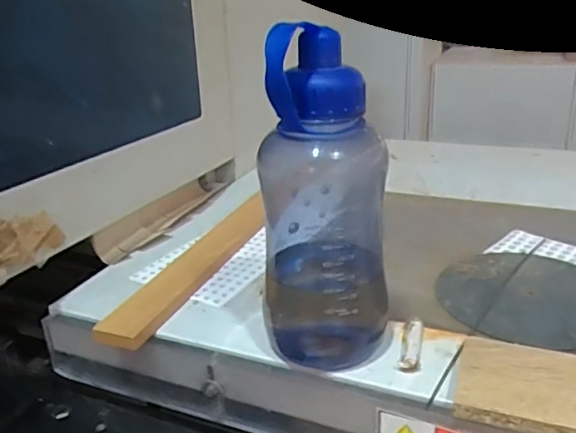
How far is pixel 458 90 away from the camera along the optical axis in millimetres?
2190

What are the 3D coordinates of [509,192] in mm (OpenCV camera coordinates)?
(318, -34, 810)

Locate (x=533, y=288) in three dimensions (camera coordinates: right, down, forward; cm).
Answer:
(24.9, 7.3, 57.6)

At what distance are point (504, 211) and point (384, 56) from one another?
1.258 metres

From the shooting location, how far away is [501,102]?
2.145 meters

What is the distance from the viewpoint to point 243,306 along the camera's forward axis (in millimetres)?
580

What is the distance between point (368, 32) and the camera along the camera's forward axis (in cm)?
183.5

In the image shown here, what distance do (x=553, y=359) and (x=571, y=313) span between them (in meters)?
0.105

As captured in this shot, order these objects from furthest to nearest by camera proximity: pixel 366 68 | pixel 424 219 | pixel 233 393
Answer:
pixel 366 68 → pixel 424 219 → pixel 233 393

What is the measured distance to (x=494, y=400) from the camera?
16.25 inches

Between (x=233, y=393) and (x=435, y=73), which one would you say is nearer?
(x=233, y=393)

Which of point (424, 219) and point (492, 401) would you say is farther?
point (424, 219)

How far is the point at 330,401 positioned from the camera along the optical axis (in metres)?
0.468

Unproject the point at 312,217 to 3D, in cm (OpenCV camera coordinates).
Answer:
(2.3, 0.1, 52.0)

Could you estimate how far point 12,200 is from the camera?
1.795 feet

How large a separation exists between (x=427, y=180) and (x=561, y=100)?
1.455 metres

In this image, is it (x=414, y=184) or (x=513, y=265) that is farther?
(x=414, y=184)

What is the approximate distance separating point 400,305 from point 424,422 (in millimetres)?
138

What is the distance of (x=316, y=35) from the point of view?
1.327 ft

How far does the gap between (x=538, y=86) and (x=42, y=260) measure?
77.69 inches

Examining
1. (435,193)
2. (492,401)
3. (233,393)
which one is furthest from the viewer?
(435,193)

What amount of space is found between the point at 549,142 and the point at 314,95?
1.949 meters

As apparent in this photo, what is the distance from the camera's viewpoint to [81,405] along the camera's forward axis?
0.615 metres
